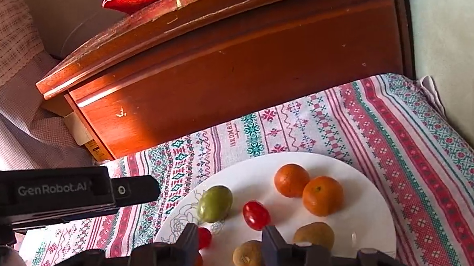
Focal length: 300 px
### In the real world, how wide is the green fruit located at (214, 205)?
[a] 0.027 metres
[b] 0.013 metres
a

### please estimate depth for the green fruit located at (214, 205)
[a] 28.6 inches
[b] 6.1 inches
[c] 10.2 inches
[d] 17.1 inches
c

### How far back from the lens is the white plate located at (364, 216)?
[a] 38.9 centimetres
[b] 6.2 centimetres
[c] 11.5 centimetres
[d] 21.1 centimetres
d

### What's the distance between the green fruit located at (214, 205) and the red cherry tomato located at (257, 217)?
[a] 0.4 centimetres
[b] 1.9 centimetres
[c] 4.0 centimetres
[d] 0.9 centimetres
c

